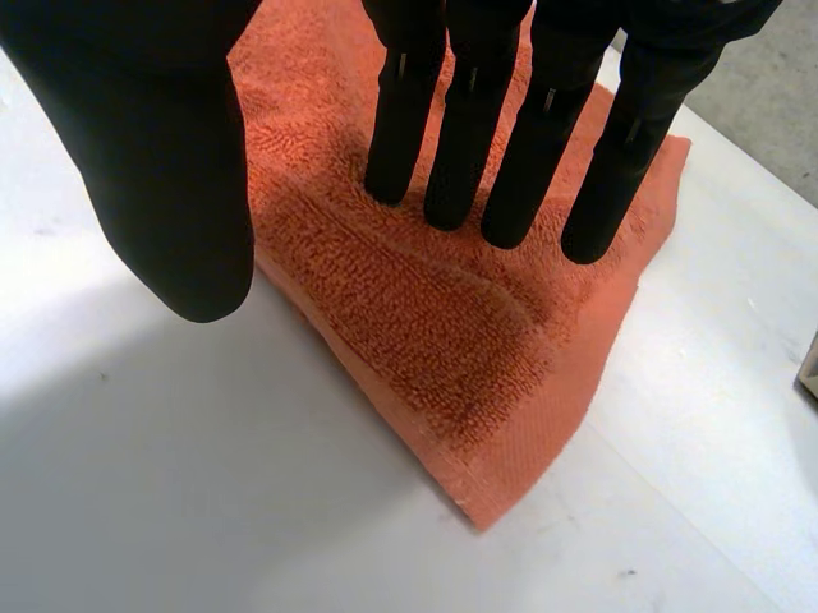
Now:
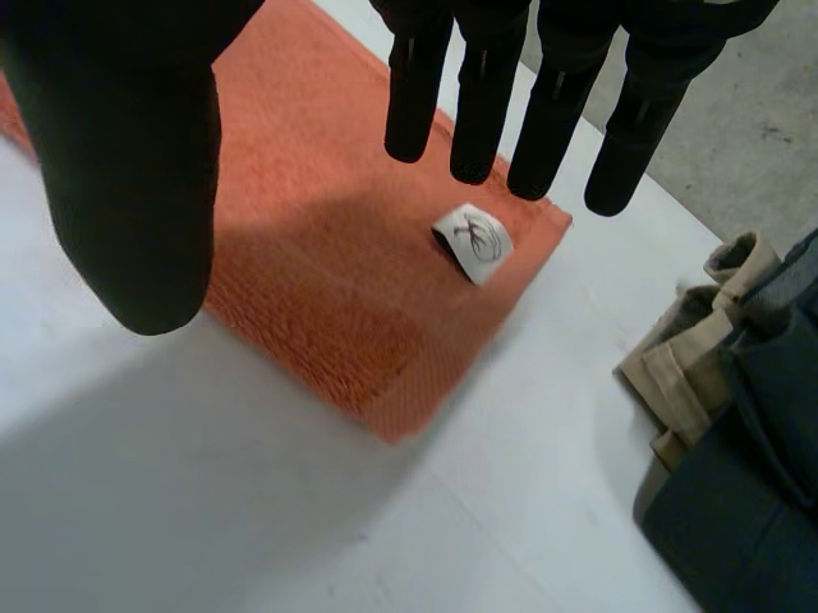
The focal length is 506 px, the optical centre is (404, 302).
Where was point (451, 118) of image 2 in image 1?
hidden
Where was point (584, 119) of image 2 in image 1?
[687, 109]
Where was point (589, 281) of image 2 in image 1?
[744, 288]
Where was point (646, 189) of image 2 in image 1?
[762, 181]
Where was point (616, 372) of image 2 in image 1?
[796, 385]
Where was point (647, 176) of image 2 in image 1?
[759, 166]
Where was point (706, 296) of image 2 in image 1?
out of view
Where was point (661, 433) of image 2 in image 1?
out of view
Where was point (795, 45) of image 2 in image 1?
out of view
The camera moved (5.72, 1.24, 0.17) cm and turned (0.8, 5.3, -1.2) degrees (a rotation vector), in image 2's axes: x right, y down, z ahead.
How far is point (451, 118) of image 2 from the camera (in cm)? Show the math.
Same point in image 1: hidden, so can't triangulate
Depth by eye ≈ 35.4 cm
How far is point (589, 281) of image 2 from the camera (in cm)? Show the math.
Same point in image 1: (744, 288)
Lens distortion: small
With the camera's turn undone = (744, 288) rotated by (-0.8, -5.3, 1.2) degrees = (680, 302)
Shift in x = 680 - 589 = 91 px
Pixels from centre = 680 - 404 = 276 px
Depth = (focal length * move right - pixels from centre * move ahead) / shift = (506 * 5.72 - 276 * 0.17) / 91 = (2894.32 - 46.92) / 91 = 2847.4 / 91 = 31.3 cm
